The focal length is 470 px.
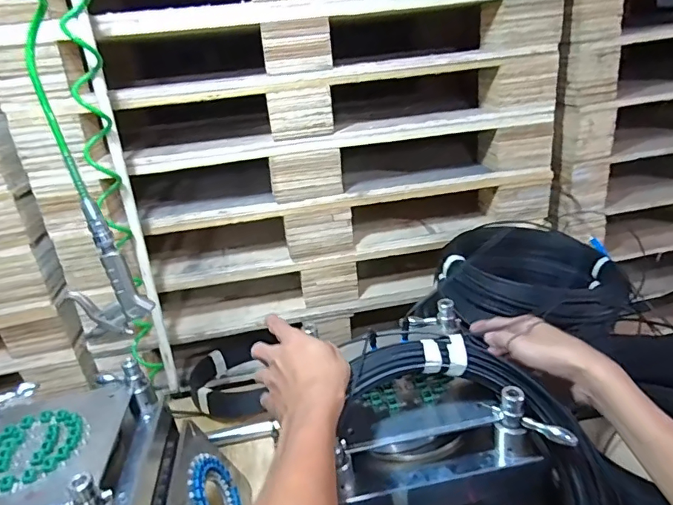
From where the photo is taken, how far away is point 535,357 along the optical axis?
466mm

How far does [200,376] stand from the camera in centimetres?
103.9

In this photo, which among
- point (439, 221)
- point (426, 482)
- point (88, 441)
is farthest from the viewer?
point (439, 221)

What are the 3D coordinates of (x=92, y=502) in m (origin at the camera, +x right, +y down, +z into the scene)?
(-0.214, 0.219, 0.416)

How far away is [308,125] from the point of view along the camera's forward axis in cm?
90.4

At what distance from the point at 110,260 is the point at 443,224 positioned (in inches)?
28.69

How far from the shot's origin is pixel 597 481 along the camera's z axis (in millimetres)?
433

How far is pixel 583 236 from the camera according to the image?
1.081 meters

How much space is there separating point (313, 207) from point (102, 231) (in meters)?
0.469

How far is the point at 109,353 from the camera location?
104.2cm

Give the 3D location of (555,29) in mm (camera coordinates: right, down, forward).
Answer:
(422, -428, 913)

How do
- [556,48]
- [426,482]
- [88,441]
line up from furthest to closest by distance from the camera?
1. [556,48]
2. [88,441]
3. [426,482]

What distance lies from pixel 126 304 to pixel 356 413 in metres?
0.323

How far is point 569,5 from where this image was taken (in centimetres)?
91.0

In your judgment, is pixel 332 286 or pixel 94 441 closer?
pixel 94 441

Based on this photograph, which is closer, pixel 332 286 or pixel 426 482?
pixel 426 482

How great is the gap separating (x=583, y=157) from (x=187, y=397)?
3.202 ft

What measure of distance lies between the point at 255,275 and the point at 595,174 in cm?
79.2

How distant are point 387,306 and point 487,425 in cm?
61.3

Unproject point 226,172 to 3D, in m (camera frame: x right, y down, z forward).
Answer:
(-0.274, -0.199, 1.178)

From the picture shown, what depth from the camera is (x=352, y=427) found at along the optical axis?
0.468 meters

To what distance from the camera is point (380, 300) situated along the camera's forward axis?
3.518 ft

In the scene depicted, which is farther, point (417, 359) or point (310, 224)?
point (310, 224)
